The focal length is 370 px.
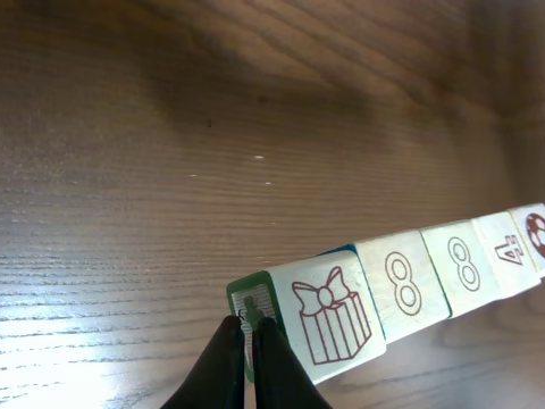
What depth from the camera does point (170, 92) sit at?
19.3 centimetres

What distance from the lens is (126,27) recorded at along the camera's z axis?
0.18m

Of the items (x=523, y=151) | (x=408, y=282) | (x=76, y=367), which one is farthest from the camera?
(x=523, y=151)

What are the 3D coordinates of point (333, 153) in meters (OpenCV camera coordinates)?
(0.042, -0.035, 0.262)

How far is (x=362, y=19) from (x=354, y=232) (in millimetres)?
152

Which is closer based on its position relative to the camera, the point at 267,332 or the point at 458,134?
the point at 267,332

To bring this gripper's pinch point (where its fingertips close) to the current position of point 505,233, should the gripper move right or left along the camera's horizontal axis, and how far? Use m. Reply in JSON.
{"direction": "right", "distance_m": 0.103}

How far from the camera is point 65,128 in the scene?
16.8 cm

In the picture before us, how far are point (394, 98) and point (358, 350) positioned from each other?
0.764 feet

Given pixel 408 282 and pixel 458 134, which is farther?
pixel 458 134

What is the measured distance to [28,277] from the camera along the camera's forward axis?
0.551ft

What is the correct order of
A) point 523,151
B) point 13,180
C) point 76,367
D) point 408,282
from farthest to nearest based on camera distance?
point 523,151 → point 76,367 → point 13,180 → point 408,282

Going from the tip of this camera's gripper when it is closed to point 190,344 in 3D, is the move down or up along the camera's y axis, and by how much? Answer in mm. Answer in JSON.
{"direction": "down", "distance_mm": 52}

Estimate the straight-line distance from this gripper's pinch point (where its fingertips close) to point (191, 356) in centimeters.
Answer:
14.8

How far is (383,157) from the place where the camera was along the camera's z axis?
29.1 cm

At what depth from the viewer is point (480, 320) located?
16.38 inches

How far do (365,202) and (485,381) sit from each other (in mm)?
318

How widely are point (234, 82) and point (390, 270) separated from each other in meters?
0.14

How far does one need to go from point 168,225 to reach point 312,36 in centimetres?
15.0

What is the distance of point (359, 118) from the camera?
0.889ft

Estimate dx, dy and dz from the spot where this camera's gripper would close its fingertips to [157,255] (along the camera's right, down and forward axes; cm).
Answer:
(-5.8, -0.6, 10.7)

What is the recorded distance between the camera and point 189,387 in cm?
5.9

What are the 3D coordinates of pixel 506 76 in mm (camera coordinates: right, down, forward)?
(227, -124, 370)

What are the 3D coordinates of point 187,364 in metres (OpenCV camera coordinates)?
(-0.052, 0.098, 0.223)

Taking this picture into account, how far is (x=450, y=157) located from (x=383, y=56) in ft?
0.40

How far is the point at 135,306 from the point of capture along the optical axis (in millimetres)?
199

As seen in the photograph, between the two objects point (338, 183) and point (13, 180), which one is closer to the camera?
point (13, 180)
